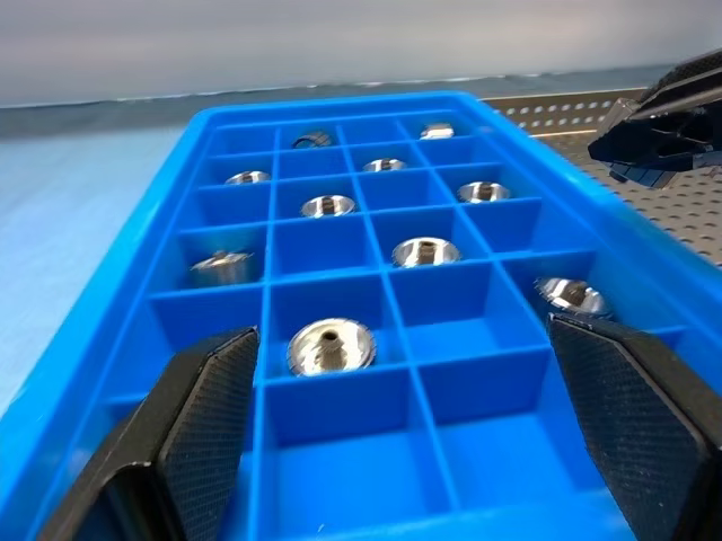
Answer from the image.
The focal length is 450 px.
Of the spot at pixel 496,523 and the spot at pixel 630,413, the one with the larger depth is the spot at pixel 496,523.
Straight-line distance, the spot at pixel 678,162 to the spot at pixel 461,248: 0.104 meters.
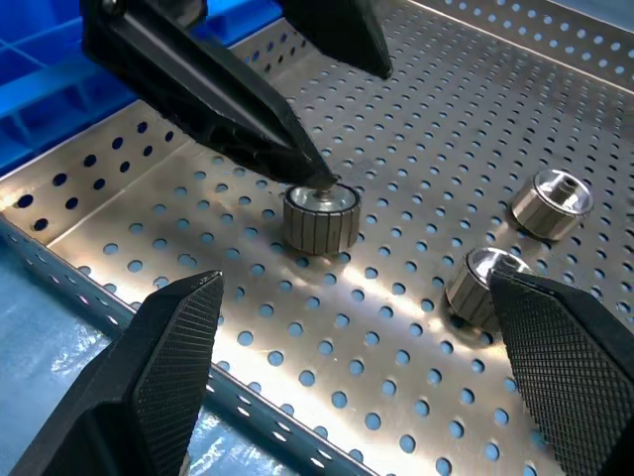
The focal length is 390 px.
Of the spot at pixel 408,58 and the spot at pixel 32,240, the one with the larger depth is the spot at pixel 408,58.
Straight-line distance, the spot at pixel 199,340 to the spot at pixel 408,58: 0.338 meters.
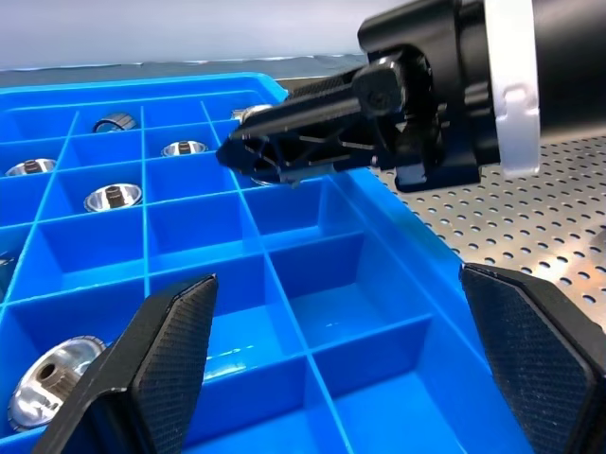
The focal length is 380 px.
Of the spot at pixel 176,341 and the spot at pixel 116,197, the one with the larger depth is the spot at pixel 116,197.
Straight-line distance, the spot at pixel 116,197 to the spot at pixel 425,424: 0.202 meters.
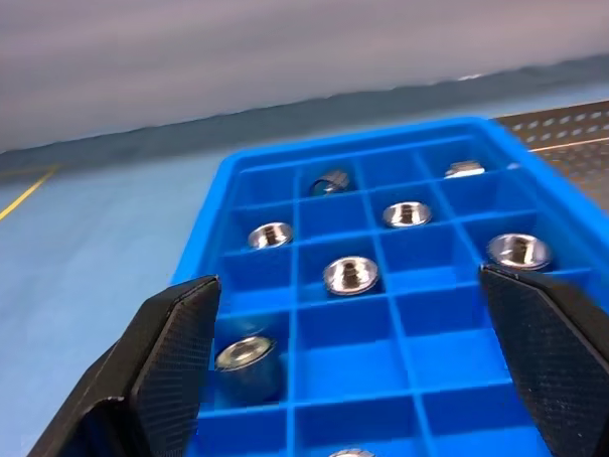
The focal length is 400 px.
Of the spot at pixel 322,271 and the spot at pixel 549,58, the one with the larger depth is the spot at pixel 549,58.
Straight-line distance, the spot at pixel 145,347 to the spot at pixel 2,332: 0.329 meters.
